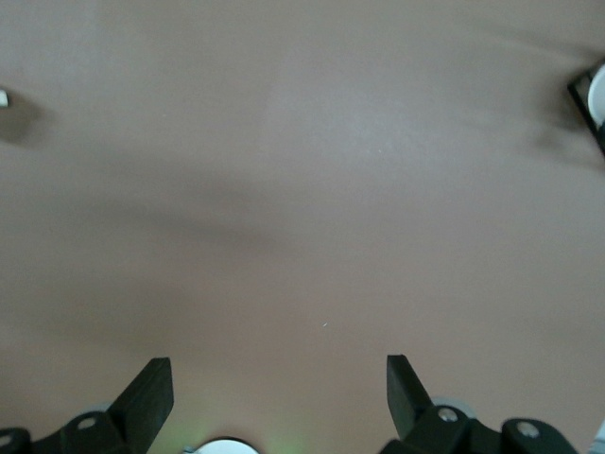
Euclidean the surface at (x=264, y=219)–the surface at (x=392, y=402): 49 centimeters
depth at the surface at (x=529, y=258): 62 centimeters
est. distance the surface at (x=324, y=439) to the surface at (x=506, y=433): 70 centimeters
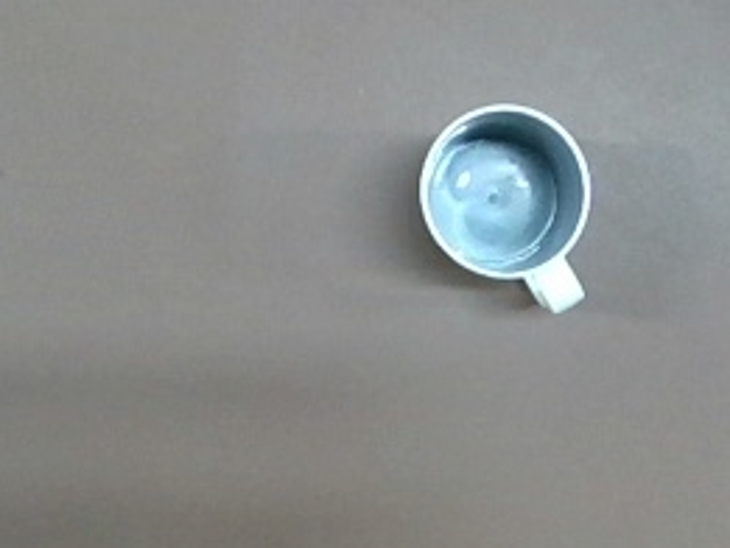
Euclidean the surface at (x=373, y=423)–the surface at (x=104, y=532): 17 centimeters
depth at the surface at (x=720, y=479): 61 centimeters
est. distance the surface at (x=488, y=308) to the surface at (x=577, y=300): 5 centimeters
